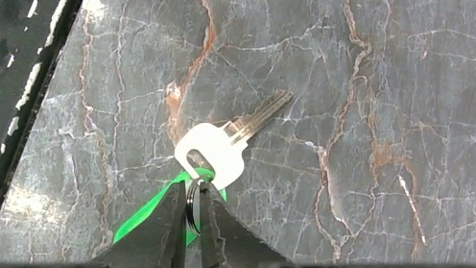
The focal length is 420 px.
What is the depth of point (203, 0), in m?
0.16
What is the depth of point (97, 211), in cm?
15.3
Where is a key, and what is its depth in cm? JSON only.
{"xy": [220, 142], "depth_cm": 16.0}
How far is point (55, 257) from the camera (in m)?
0.15
